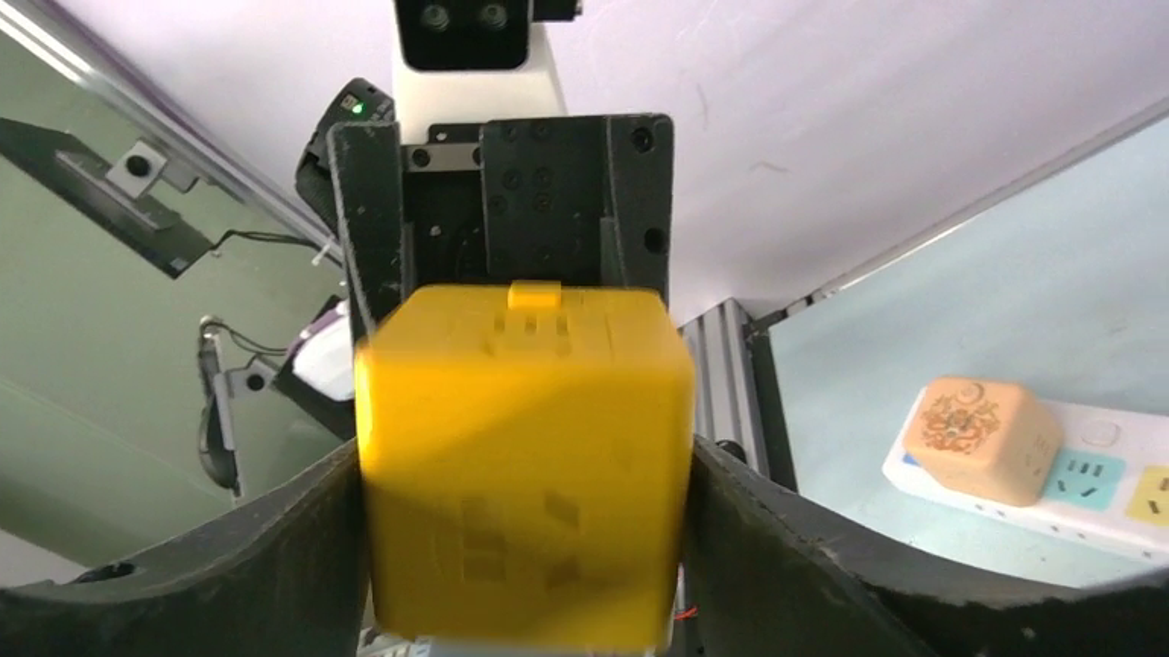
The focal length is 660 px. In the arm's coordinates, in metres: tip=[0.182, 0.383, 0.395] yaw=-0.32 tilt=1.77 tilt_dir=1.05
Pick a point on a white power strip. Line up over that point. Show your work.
White power strip: at (1104, 505)
Going straight down, the gripper lands: below the picture
Gap right in the picture ≈ 0.114 m
Gap up in the picture ≈ 0.139 m
Picture right, in the arm's axes = (cos(yaw), sin(yaw)) = (cos(-0.32), sin(-0.32)) = (0.949, -0.315)
Picture up, in the arm's axes = (-sin(yaw), cos(yaw)) = (0.315, 0.949)
Move = gap right × picture right + gap up × picture up = 0.114 × (0.949, -0.315) + 0.139 × (0.315, 0.949) = (0.152, 0.096) m
New position = tip + move = (0.182, 0.383) + (0.152, 0.096) = (0.334, 0.479) m
Length of the move = √(0.152² + 0.096²) = 0.180 m
Lined up before moving (within 0.02 m)? 0.180 ≥ 0.02, so no
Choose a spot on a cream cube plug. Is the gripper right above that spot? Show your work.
Cream cube plug: at (982, 437)
Going straight down, the gripper lands: below the picture
Gap right in the picture ≈ 0.088 m
Gap up in the picture ≈ 0.168 m
Picture right, in the arm's axes = (cos(yaw), sin(yaw)) = (cos(-0.32), sin(-0.32)) = (0.949, -0.315)
Picture up, in the arm's axes = (-sin(yaw), cos(yaw)) = (0.315, 0.949)
Move = gap right × picture right + gap up × picture up = 0.088 × (0.949, -0.315) + 0.168 × (0.315, 0.949) = (0.136, 0.132) m
New position = tip + move = (0.182, 0.383) + (0.136, 0.132) = (0.318, 0.515) m
Length of the move = √(0.136² + 0.132²) = 0.190 m
Lined up (within 0.02 m)? 0.190 ≥ 0.02, so no
